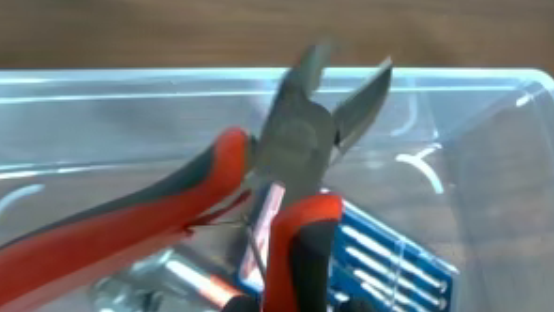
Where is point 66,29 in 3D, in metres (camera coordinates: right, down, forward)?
(-0.116, -0.070, 0.337)

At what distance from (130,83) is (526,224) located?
245mm

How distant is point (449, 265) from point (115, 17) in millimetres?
252

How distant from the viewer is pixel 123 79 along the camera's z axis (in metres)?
0.24

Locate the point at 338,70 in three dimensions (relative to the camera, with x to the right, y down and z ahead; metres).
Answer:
(0.029, -0.040, 0.284)

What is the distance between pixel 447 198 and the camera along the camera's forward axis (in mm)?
407

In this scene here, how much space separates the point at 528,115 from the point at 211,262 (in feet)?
0.64

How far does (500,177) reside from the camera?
37.1cm

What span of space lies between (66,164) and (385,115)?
175 mm

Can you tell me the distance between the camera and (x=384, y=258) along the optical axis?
353mm

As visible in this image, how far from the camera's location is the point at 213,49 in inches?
14.55

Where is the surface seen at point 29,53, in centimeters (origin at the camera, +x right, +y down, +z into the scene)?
(-13.1, -5.4, 32.5)

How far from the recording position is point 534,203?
34.9 cm

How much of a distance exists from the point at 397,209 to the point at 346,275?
0.228ft

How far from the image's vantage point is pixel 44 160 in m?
0.30

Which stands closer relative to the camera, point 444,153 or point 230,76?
point 230,76

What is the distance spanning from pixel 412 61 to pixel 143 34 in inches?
7.54

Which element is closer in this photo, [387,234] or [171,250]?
[171,250]

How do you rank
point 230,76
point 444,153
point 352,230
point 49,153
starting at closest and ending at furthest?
point 230,76 → point 49,153 → point 352,230 → point 444,153

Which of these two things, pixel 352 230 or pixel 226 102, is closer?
pixel 226 102

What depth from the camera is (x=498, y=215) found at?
376 mm

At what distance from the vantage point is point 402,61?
0.43m

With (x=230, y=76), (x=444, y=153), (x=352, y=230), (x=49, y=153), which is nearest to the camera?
(x=230, y=76)
